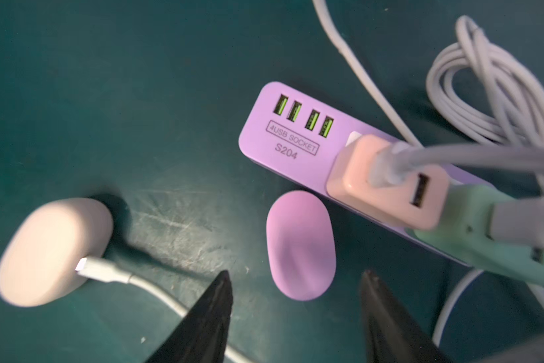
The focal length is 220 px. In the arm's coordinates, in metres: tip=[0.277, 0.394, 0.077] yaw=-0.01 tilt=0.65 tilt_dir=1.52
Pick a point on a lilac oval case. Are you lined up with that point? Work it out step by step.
Lilac oval case: pixel (300, 240)
Where the gripper would land if lowered straight down: (291, 263)
Offset right in the image ≈ 0.005 m
Offset up in the image ≈ 0.012 m
Image right, in the arm's axes = (cos(yaw), sin(yaw)) = (cos(-0.01), sin(-0.01)) = (1.000, -0.010)
Image up, in the arm's axes = (-sin(yaw), cos(yaw)) = (0.010, 1.000)
Move = offset right · image right + offset up · image up = 0.005 · (1.000, -0.010) + 0.012 · (0.010, 1.000) = (0.005, 0.012) m
Target = tip + move = (0.277, 0.394) + (0.005, 0.012) = (0.282, 0.406) m
Distance to move = √(0.005² + 0.012²) = 0.013 m
Lined up (within 0.02 m)? 0.013 < 0.02, so yes
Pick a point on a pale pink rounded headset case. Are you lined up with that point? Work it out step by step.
Pale pink rounded headset case: pixel (48, 248)
Where the gripper would land if lowered straight down: (291, 263)
Offset right in the image ≈ -0.140 m
Offset up in the image ≈ 0.007 m
Image right, in the arm's axes = (cos(yaw), sin(yaw)) = (cos(-0.01), sin(-0.01)) = (1.000, -0.010)
Image up, in the arm's axes = (-sin(yaw), cos(yaw)) = (0.010, 1.000)
Move = offset right · image right + offset up · image up = -0.140 · (1.000, -0.010) + 0.007 · (0.010, 1.000) = (-0.140, 0.008) m
Target = tip + move = (0.277, 0.394) + (-0.140, 0.008) = (0.137, 0.402) m
Distance to move = √((-0.140)² + 0.008²) = 0.140 m
Lined up (within 0.02 m)? 0.140 ≥ 0.02, so no
